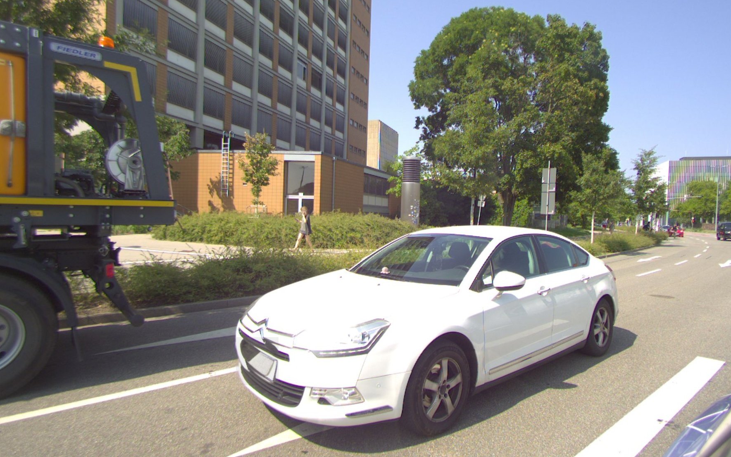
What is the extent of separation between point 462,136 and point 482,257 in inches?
423

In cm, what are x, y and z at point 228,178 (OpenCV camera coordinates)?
(-890, -311, 2671)

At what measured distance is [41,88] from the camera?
16.2 ft

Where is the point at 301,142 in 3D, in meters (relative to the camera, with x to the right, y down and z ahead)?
(-7.27, -9.37, 46.27)

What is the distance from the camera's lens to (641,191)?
94.4 ft

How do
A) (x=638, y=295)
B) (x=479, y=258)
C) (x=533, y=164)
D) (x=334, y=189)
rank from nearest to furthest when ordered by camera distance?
(x=479, y=258) → (x=638, y=295) → (x=334, y=189) → (x=533, y=164)

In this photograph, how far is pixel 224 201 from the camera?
2694 centimetres

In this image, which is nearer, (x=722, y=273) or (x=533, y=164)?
(x=722, y=273)

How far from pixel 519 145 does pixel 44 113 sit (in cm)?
3018

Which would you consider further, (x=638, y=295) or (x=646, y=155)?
(x=646, y=155)

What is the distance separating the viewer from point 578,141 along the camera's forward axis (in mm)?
34116

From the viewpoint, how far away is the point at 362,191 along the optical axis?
30.7 metres

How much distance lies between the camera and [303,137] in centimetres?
4657

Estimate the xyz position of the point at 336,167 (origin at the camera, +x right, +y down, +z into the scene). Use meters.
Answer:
(-1.88, -3.89, 26.98)

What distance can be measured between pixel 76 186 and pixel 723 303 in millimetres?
11193

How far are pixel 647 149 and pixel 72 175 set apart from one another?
1360 inches

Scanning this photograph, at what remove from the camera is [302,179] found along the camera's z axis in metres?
28.4

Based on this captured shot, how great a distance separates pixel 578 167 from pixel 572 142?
494 centimetres

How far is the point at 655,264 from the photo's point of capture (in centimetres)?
1536

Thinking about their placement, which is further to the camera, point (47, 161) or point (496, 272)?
point (47, 161)

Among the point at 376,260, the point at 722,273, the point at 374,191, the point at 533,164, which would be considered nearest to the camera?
the point at 376,260

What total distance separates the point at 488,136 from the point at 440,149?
155 centimetres

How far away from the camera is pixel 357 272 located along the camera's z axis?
13.9ft
